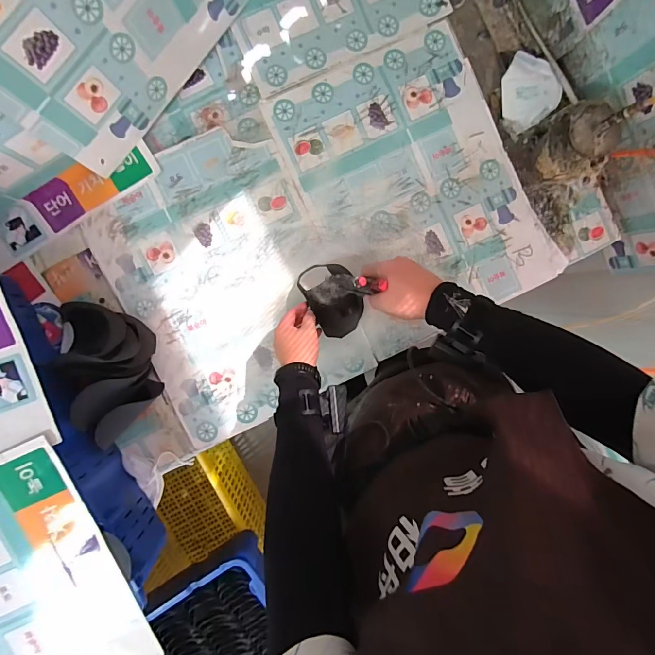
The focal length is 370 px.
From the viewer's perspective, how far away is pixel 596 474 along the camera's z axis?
0.267 meters

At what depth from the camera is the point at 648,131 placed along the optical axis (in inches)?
23.16

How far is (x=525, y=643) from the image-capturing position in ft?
0.629

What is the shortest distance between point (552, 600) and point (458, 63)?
0.815 m

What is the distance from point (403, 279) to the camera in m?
0.486

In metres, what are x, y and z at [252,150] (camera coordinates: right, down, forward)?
(-0.137, -0.331, 0.686)

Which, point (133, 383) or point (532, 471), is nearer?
point (532, 471)

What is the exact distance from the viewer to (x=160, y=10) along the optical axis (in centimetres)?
56.6

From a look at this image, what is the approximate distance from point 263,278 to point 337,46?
45.4 centimetres

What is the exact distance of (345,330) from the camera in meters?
0.700

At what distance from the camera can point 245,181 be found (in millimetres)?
690

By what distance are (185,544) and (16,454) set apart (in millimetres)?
1163

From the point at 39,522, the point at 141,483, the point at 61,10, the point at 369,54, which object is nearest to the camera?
the point at 61,10

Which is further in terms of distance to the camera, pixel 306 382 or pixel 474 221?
pixel 474 221

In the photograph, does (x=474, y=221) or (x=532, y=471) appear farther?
(x=474, y=221)

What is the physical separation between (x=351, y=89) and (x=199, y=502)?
1.518 m

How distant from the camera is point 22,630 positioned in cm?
59.4

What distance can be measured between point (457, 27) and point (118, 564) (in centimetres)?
108.5

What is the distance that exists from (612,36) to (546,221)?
0.977 feet

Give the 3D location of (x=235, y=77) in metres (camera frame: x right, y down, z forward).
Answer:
(-0.169, -0.469, 0.686)

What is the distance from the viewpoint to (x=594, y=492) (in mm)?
252

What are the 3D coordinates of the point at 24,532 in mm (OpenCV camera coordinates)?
(-447, 301, 580)

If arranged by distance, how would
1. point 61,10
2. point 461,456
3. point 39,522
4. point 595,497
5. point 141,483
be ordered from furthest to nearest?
point 141,483 → point 39,522 → point 61,10 → point 461,456 → point 595,497
